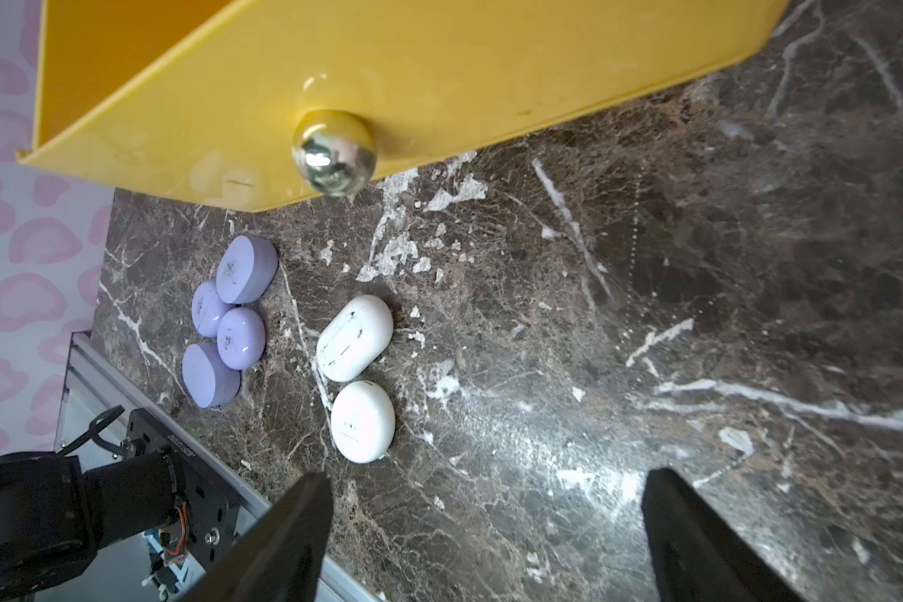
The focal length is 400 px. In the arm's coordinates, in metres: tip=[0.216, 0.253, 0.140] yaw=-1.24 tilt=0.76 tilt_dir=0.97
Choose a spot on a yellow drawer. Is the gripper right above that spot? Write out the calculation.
Yellow drawer: pixel (460, 26)
Going straight down, the gripper lands at: (607, 402)
Gap right in the picture ≈ 0.009 m (measured parallel to the ground, though from here the point appears left of the landing spot)
Gap up in the picture ≈ 0.091 m
Picture right, in the arm's axes = (cos(yaw), sin(yaw)) = (cos(-1.24), sin(-1.24)) = (0.325, -0.946)
Picture up, in the arm's axes = (-sin(yaw), cos(yaw)) = (0.946, 0.325)
Move = gap right × picture right + gap up × picture up = 0.009 × (0.325, -0.946) + 0.091 × (0.946, 0.325) = (0.089, 0.021) m
New position = tip + move = (0.216, 0.253) + (0.089, 0.021) = (0.305, 0.274) m
Length of the move = √(0.089² + 0.021²) = 0.091 m
Lined up (within 0.02 m)? 0.091 ≥ 0.02, so no
